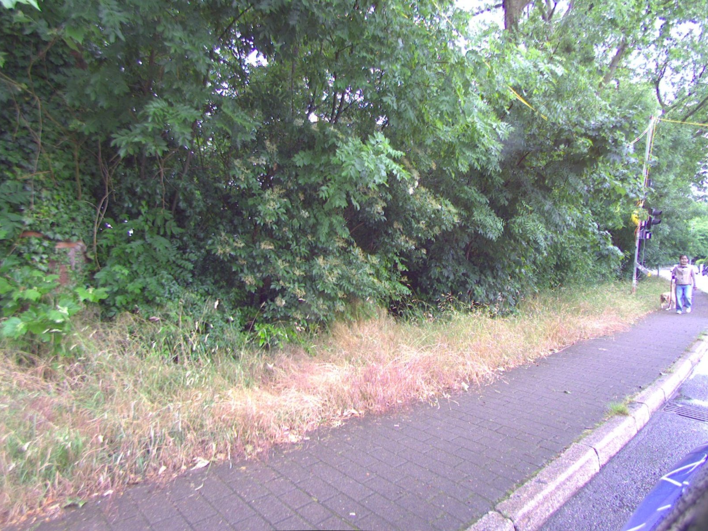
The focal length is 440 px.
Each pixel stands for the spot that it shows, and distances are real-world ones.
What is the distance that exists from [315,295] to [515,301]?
23.3 ft

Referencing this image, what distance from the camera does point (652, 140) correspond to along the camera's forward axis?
16.6 metres

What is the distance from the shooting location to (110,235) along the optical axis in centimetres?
400

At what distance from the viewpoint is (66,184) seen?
12.6 feet

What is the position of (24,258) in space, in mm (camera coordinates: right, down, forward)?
(-2861, -58, 3616)

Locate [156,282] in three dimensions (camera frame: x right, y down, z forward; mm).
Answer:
(-1978, 169, 4281)

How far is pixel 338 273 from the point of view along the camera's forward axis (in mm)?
5391

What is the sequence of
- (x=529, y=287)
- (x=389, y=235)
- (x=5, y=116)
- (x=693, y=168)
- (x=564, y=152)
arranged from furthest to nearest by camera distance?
(x=693, y=168), (x=529, y=287), (x=564, y=152), (x=389, y=235), (x=5, y=116)

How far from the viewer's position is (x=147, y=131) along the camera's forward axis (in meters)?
3.36

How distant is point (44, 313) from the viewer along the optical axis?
9.98ft

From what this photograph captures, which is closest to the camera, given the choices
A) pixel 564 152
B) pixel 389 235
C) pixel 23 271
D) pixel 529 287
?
pixel 23 271

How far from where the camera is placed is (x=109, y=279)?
12.8 ft

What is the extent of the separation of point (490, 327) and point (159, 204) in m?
4.63

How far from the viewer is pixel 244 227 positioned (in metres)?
4.69

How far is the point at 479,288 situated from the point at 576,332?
1.77 m

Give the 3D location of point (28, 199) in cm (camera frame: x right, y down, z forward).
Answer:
(-283, -55, 362)

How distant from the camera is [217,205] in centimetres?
494

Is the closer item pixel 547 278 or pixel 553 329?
pixel 553 329

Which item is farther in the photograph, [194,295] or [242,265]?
[242,265]

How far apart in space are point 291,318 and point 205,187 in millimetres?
1733

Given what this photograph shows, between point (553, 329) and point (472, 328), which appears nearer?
point (472, 328)

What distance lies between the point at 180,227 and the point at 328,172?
172 centimetres

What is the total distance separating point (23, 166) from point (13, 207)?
0.36 meters
